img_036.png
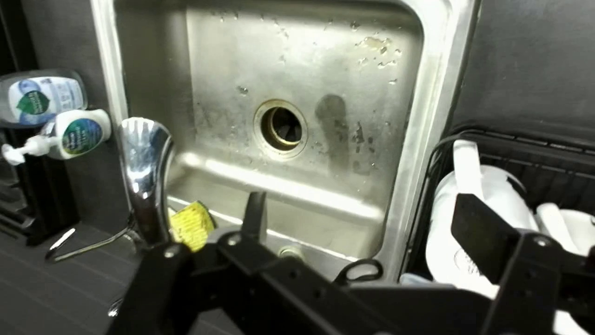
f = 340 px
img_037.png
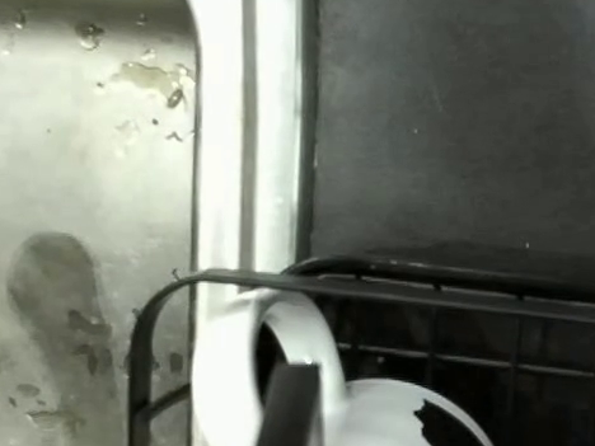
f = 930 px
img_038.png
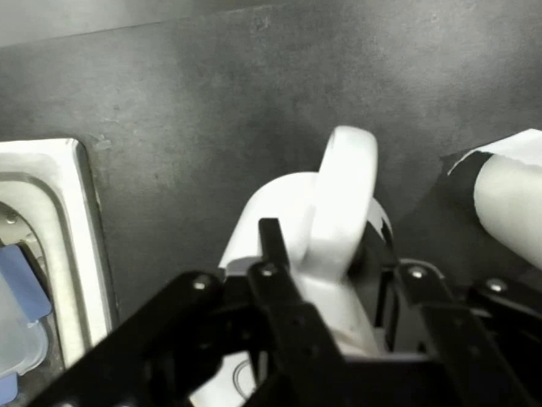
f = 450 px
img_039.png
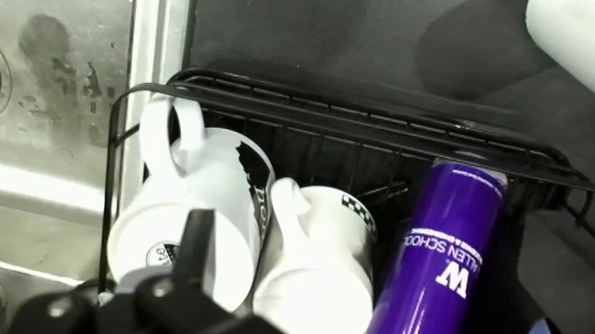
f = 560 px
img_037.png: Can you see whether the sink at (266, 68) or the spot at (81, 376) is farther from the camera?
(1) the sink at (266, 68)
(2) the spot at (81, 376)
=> 2
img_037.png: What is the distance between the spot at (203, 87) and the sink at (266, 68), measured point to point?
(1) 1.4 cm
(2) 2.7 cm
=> 2
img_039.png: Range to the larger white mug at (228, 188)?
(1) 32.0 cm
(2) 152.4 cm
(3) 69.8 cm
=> 1
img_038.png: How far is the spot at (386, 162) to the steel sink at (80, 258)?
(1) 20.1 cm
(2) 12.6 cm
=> 1
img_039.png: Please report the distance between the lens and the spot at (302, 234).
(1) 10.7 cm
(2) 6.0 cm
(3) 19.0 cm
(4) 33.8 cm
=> 4
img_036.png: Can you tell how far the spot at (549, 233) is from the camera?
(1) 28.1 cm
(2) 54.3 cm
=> 1
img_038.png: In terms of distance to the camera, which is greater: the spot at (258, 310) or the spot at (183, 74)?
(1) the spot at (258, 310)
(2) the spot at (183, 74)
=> 2
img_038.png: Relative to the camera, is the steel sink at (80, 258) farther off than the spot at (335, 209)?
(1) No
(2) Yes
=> 2
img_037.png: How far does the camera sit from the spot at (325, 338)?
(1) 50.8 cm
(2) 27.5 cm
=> 2
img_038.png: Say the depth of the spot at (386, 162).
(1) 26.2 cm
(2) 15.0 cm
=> 1
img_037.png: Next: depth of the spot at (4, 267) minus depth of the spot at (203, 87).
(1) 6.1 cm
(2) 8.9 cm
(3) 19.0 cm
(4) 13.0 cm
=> 3
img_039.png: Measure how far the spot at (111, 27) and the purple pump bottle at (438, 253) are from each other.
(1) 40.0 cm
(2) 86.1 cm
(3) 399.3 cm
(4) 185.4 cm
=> 1
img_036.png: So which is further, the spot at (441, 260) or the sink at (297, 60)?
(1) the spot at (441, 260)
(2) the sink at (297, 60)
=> 2
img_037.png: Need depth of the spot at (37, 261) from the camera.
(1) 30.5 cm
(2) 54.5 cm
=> 2
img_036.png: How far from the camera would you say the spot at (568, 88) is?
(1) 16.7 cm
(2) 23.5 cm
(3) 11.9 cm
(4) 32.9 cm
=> 4
